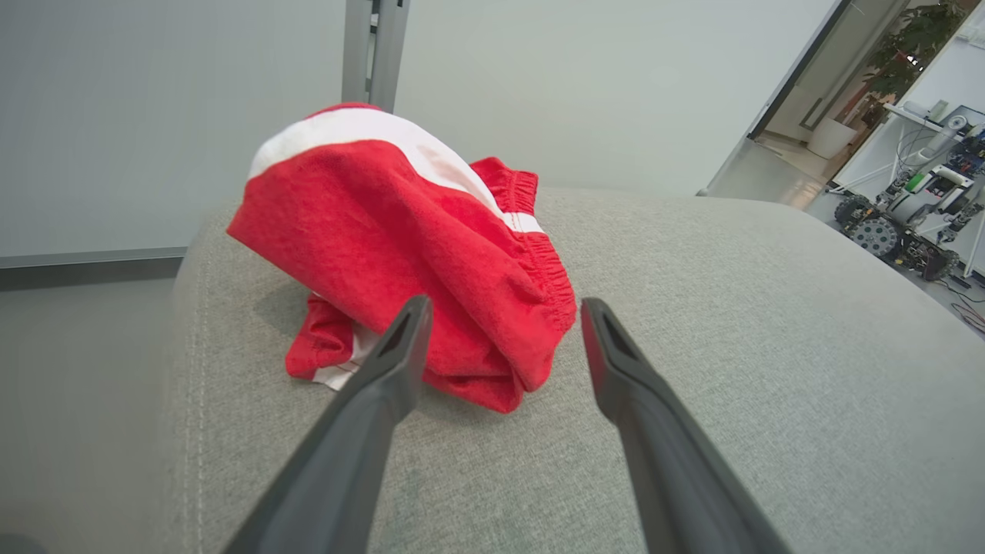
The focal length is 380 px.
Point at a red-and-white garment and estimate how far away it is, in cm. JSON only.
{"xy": [388, 221], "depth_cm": 17.0}
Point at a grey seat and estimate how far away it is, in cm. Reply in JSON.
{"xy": [819, 364], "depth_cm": 32.9}
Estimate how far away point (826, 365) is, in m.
0.333
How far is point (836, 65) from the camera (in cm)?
346.2
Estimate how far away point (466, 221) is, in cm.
17.9
